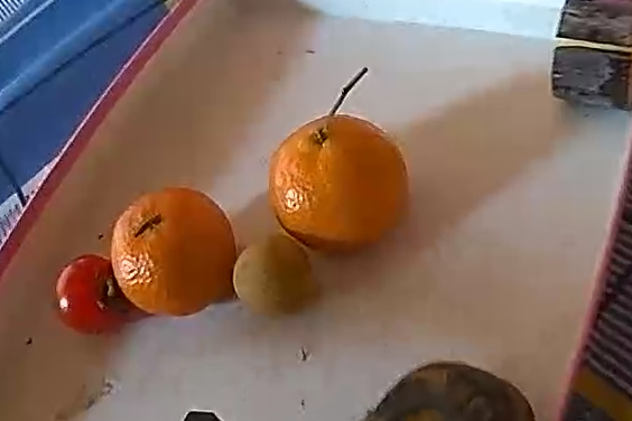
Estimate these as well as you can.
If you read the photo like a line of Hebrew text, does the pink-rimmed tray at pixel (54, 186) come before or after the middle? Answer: after
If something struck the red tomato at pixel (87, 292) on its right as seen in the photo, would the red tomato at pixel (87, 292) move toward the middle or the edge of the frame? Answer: the edge
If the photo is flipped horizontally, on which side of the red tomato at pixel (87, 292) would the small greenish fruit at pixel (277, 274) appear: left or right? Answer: left
